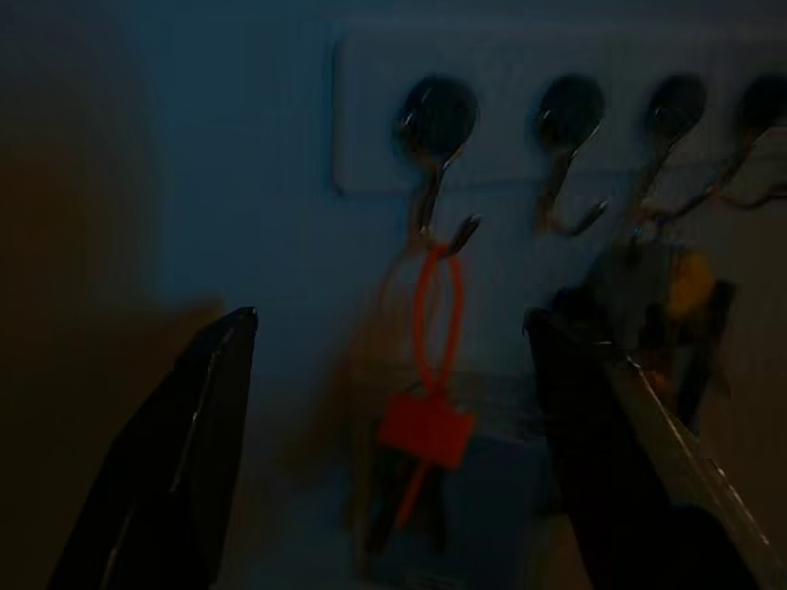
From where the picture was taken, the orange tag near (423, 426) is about 13.4 centimetres away.
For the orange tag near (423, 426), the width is 2.2 centimetres.
